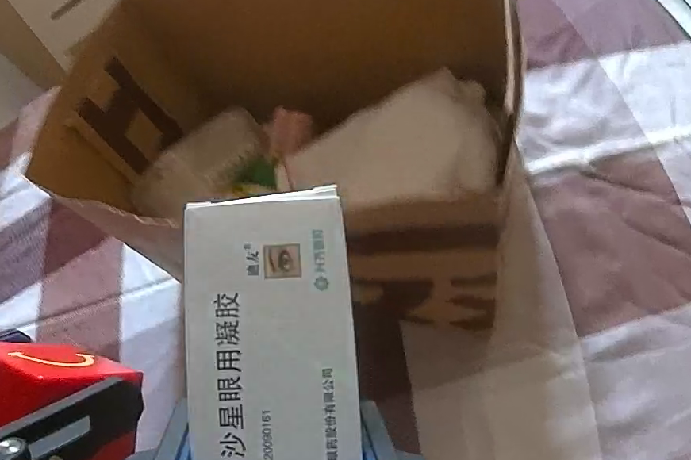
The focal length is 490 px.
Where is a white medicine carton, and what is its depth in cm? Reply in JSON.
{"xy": [273, 377], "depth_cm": 10.2}
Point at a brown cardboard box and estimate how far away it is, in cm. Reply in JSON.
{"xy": [321, 29], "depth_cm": 25.6}
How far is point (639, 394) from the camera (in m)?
0.216
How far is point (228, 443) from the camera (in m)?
0.099
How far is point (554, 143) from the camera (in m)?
0.286
